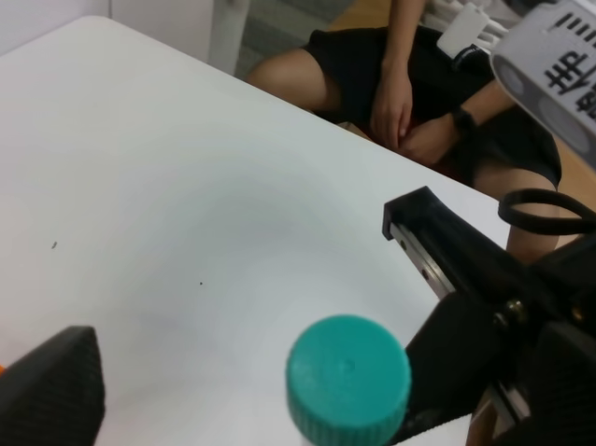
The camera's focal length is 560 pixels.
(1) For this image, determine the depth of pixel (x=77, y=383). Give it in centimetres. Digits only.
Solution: 10.3
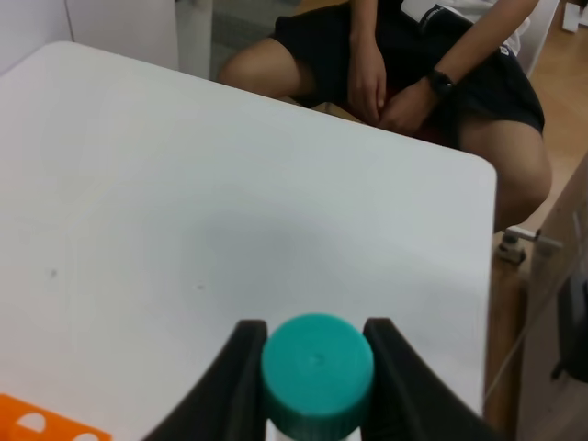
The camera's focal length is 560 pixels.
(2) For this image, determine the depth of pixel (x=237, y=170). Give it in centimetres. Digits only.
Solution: 57.3
